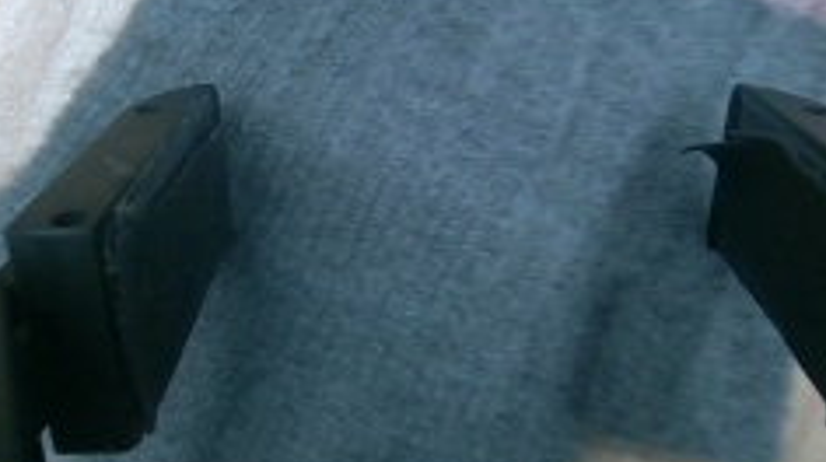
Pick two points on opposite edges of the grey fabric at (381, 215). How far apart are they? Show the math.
Real size ≈ 12.2 cm
Endpoints: (106, 58), (774, 440)
Size in the image = sqrt((774 - 106)^2 + (440 - 58)^2) = 770 px
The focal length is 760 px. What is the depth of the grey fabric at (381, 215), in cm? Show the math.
Distance from the camera = focal length * real size / size in the image = 760 * 12.2 / 770 = 12.0 cm
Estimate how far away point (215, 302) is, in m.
0.104
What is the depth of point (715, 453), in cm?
11.9
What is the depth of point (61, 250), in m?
0.065
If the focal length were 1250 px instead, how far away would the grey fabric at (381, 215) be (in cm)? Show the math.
Distance from the camera = focal length * real size / size in the image = 1250 * 12.2 / 770 = 19.8 cm
